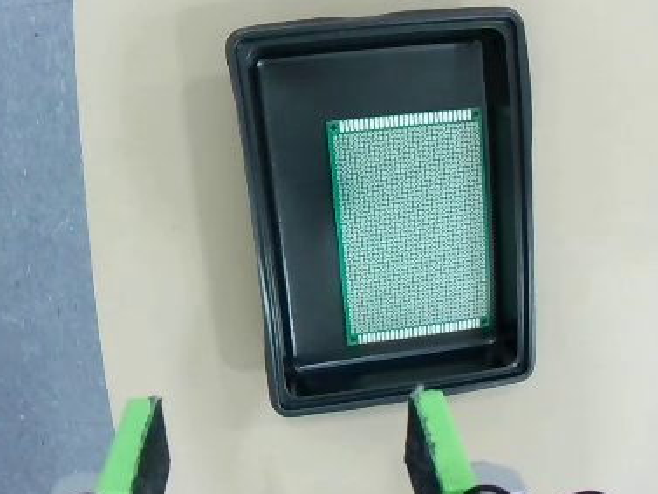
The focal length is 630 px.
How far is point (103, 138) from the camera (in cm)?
30.6
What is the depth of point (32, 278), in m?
1.226
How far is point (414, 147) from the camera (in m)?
0.309
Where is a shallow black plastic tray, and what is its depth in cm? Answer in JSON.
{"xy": [304, 74], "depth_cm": 29.8}
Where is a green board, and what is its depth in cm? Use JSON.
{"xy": [412, 205], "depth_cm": 31.6}
